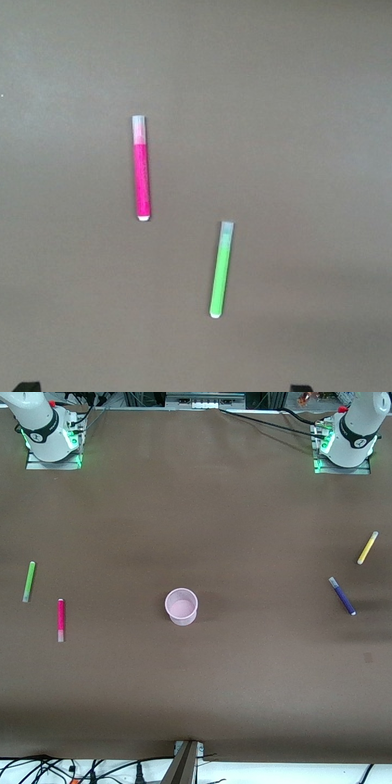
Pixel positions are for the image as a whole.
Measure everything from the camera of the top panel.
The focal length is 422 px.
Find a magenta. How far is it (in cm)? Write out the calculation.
Location: (139, 167)
Endpoints: (139, 115), (143, 220)
Size in pixels = sqrt((143 - 139)^2 + (220 - 115)^2) = 105 px
True size: about 13.4 cm
Depth = focal length * true size / size in pixels = 422 * 13.4 / 105 = 53.9 cm
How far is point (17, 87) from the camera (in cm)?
52.7
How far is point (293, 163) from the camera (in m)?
0.545
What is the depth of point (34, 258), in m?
0.568
